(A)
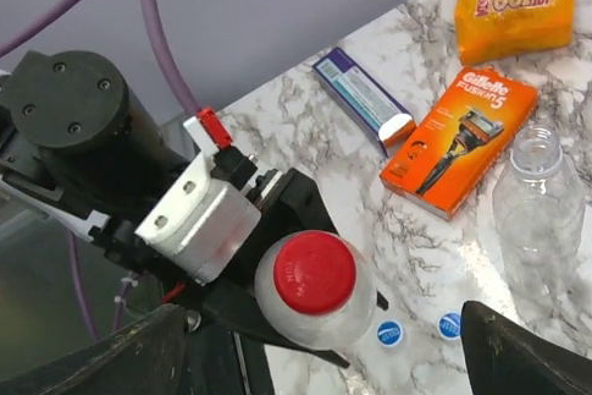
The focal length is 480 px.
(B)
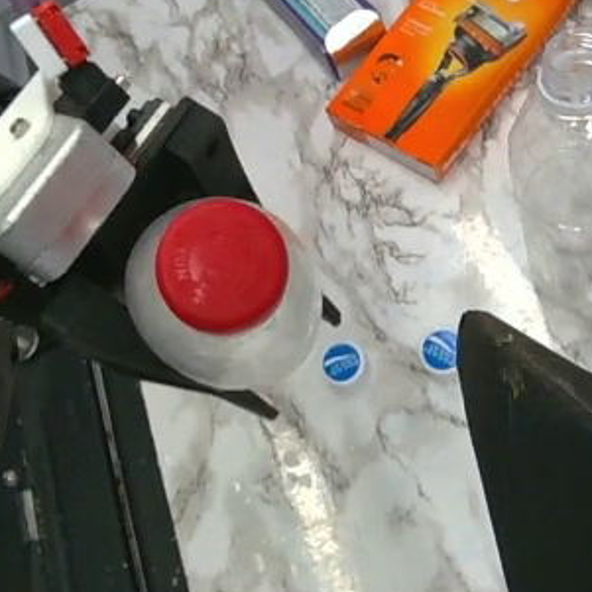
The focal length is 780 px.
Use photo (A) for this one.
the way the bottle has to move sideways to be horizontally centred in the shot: left.
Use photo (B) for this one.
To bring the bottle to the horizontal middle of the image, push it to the left.
